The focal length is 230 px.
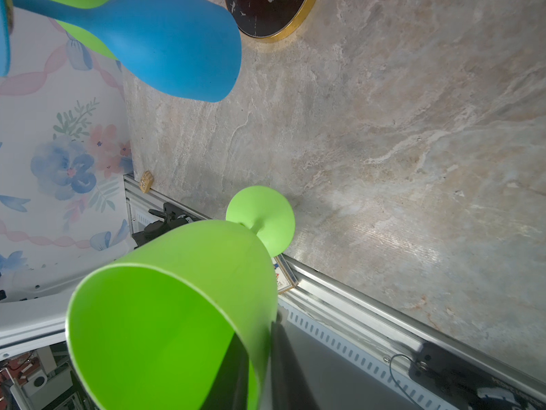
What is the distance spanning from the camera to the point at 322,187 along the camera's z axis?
0.370 meters

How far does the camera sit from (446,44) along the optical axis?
0.255 meters

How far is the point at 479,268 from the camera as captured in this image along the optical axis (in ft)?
0.967

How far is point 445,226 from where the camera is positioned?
0.301m

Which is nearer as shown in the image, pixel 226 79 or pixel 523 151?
pixel 226 79

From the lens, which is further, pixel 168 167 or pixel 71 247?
pixel 71 247

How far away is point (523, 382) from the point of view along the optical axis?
305 millimetres

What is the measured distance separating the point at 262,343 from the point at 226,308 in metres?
0.020

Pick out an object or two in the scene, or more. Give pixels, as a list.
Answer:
- blue glass (161, 46)

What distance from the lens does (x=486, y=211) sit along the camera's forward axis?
277mm

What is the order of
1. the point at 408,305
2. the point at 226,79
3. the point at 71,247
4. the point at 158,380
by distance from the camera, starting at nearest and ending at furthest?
1. the point at 158,380
2. the point at 226,79
3. the point at 408,305
4. the point at 71,247

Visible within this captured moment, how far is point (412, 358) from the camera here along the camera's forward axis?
0.370 m

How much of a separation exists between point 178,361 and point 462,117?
13.40 inches

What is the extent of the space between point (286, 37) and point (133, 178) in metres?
0.596

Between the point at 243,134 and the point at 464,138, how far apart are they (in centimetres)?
31.2

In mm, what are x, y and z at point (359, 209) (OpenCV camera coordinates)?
(127, 6, 350)

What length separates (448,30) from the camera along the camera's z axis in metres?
0.252

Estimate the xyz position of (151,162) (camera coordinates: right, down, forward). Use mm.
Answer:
(-327, -107, 594)
